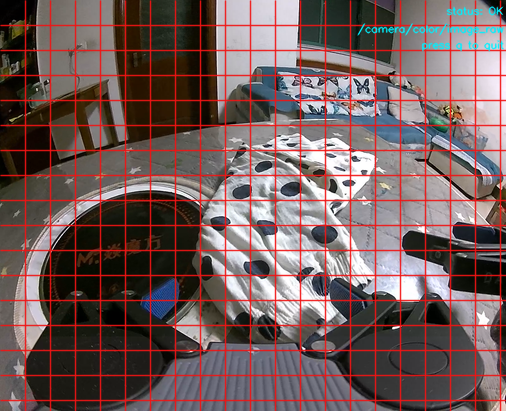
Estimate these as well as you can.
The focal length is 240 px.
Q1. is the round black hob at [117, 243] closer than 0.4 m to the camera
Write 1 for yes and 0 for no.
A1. 1

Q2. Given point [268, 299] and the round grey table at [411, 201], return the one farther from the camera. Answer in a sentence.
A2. Comparing how far point [268, 299] and the round grey table at [411, 201] are from the camera, the farther is the round grey table at [411, 201].

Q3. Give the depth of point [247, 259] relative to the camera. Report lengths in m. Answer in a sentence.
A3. The depth of point [247, 259] is 0.198 m.

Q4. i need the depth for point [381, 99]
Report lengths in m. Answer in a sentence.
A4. The camera sees point [381, 99] at a depth of 2.103 m.

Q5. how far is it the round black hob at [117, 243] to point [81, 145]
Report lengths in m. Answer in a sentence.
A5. A straight line from the round black hob at [117, 243] to point [81, 145] would be 2.168 m long.

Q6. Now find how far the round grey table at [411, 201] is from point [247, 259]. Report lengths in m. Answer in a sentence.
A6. The distance from point [247, 259] to the round grey table at [411, 201] is 0.288 m.

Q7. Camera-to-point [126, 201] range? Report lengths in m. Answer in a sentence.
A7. From the lens, point [126, 201] is about 0.306 m away.

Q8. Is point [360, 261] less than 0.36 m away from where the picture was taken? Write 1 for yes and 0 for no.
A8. 1

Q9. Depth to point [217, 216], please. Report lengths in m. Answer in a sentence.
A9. The distance from the camera to point [217, 216] comes out to 0.233 m.

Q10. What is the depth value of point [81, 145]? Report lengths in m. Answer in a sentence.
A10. In camera coordinates, point [81, 145] has a depth of 1.670 m.

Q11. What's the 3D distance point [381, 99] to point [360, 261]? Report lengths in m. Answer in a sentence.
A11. Going straight from point [381, 99] to point [360, 261] covers 2.722 m.

